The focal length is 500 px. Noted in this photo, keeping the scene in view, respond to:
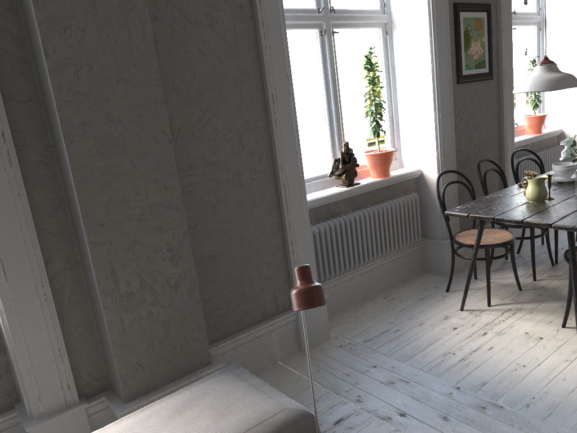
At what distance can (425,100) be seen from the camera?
3916 millimetres

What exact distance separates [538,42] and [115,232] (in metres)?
5.16

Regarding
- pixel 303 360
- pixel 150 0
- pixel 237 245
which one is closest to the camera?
pixel 150 0

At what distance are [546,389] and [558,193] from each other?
150 centimetres

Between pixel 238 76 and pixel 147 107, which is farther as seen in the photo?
pixel 238 76

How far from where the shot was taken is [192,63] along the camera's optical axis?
102 inches

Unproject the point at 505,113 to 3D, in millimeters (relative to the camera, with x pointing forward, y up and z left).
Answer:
(4482, 924, -1757)

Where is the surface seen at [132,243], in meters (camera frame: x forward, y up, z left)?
(2.28, -0.12, 0.81)

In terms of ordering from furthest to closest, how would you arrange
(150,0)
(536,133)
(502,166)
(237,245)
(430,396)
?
(536,133), (502,166), (237,245), (430,396), (150,0)

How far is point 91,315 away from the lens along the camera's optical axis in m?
2.40

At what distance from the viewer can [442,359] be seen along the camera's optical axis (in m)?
2.93

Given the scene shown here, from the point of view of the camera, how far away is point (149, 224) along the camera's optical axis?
233cm

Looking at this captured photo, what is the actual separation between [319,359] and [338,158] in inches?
56.2

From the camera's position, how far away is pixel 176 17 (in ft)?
8.22

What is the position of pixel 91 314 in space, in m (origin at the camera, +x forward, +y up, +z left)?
(2.40, -0.47, 1.05)

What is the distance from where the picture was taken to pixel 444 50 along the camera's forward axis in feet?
12.6

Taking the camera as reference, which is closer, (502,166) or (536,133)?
(502,166)

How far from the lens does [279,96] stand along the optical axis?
9.57 ft

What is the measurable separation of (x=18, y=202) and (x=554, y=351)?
288 centimetres

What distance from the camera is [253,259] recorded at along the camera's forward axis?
2956mm

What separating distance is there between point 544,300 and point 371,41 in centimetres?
648

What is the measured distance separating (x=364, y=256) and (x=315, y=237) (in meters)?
0.50

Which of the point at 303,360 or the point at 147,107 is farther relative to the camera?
the point at 303,360
